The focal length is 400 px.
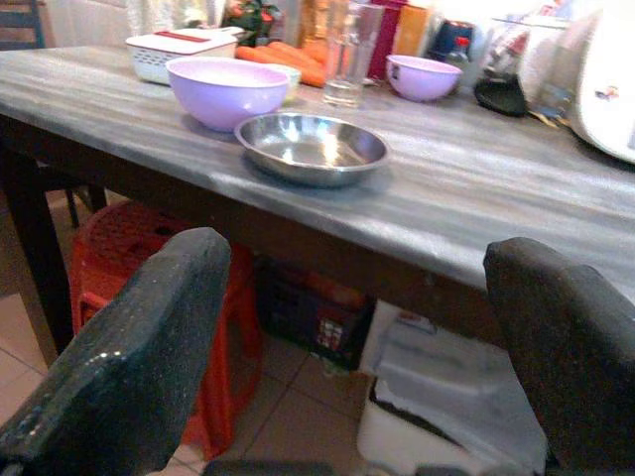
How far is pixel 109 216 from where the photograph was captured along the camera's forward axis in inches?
28.51

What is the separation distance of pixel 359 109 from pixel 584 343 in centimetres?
59.9

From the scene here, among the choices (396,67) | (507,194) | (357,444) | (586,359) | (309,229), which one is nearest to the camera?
(586,359)

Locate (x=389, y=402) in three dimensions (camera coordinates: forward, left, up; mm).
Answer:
(736, -130, -308)

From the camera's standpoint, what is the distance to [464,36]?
0.770 m

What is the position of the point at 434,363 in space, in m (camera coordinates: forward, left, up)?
(0.787, -0.227, -0.253)

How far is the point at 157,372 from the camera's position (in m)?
0.063

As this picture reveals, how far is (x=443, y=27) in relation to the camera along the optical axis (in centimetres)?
78.0

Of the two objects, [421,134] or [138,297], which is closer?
[138,297]

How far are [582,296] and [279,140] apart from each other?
1.275 feet

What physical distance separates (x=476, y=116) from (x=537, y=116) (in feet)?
0.457

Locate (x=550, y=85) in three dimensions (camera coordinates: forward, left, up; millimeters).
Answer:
(757, -438, 281)

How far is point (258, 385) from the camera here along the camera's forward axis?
0.988 metres

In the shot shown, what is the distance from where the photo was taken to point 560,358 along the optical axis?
73 millimetres

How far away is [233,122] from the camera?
1.426 feet

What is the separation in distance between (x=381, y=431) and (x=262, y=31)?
843 millimetres

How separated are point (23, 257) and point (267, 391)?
1.928ft

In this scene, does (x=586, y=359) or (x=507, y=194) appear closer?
(x=586, y=359)

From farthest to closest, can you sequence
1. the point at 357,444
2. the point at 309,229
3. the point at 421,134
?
the point at 357,444 > the point at 421,134 > the point at 309,229

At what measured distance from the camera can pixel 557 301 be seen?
0.074 meters

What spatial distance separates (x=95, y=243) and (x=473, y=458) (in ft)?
2.425

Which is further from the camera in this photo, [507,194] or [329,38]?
[329,38]

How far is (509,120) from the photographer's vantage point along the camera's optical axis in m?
0.704
